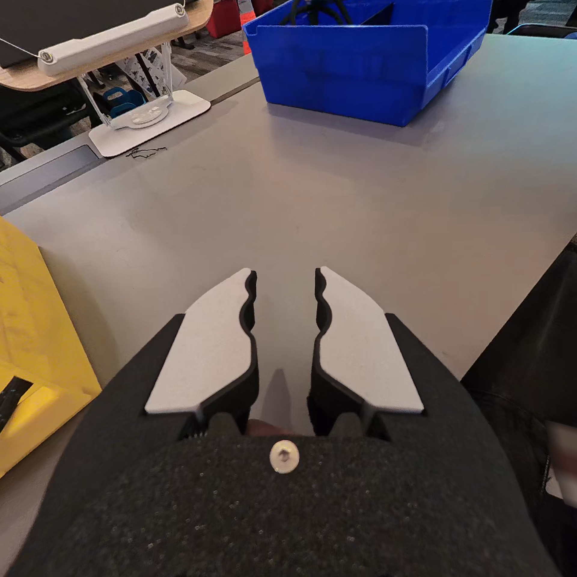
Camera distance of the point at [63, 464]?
approximately 5 centimeters
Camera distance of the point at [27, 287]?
approximately 21 centimeters
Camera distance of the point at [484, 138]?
approximately 30 centimeters
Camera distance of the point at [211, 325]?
approximately 9 centimeters
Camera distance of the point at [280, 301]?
approximately 22 centimeters
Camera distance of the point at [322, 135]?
approximately 36 centimeters
